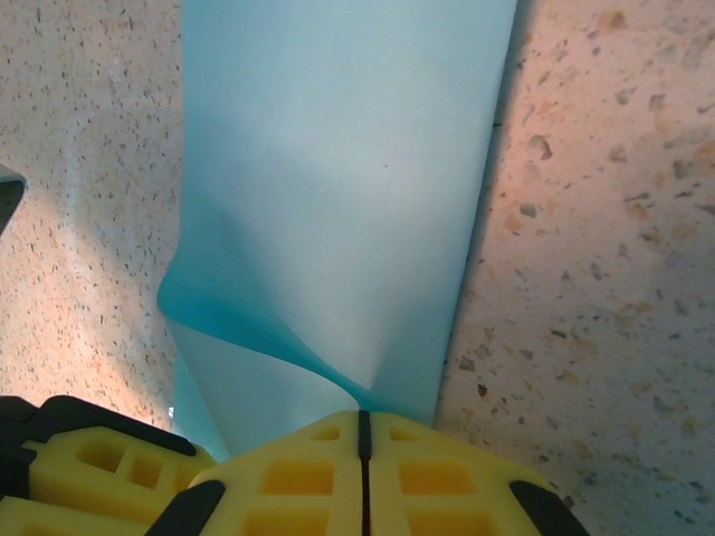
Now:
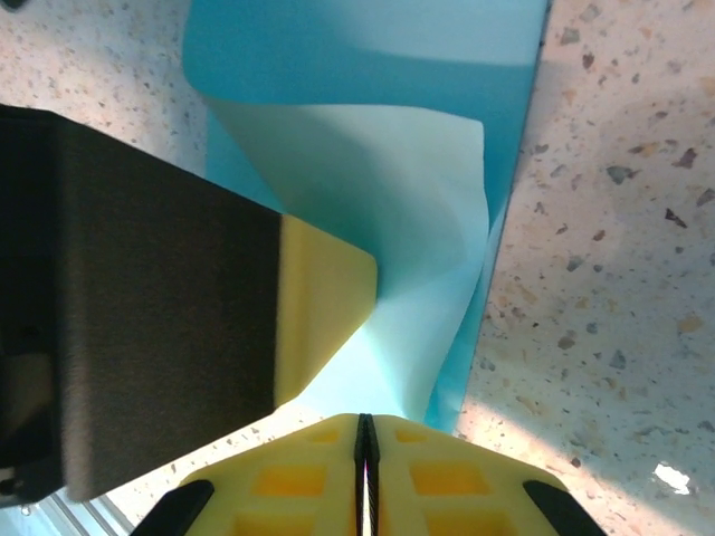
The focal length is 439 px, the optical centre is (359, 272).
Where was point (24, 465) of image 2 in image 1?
moved
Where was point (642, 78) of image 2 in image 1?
[527, 422]
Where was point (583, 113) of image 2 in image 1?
[480, 432]
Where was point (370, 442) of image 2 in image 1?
on the gripper
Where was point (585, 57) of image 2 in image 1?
[480, 386]
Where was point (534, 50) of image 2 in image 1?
[439, 364]
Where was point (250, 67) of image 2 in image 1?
[209, 285]
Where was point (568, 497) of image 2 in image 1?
on the gripper
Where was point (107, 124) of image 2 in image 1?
[94, 285]
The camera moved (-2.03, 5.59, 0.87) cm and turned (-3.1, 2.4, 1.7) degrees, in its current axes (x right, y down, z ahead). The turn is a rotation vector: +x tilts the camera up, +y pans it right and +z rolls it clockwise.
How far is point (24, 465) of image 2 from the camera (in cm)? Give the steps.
In image 1: it moved, so can't triangulate
Depth ≈ 6.5 cm
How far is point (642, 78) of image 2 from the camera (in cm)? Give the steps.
In image 1: (527, 422)
Lens distortion: small
Corrected for the turn = (527, 422) rotated by (3.1, -2.4, -1.7) degrees = (508, 389)
Disparity in y = 389 - 78 = 311 px
Pixels from centre = 389 - 272 = 117 px
Depth = (focal length · move down - pixels from centre · move ahead) / disparity = (439 · 5.59 - 117 · 0.87) / 311 = (2454.01 - 101.79) / 311 = 2352.22 / 311 = 7.6 cm
